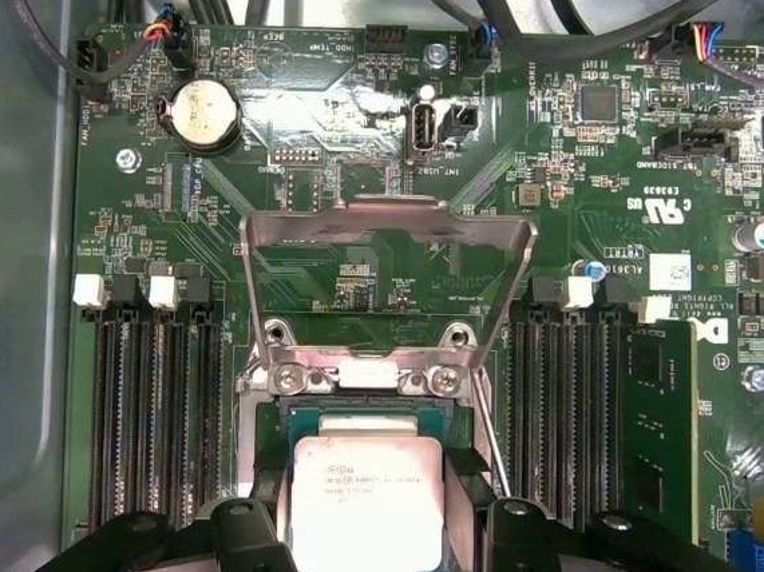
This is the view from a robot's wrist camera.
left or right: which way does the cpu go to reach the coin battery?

Left

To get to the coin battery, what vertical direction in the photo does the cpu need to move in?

Up

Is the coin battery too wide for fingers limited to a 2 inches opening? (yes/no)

No

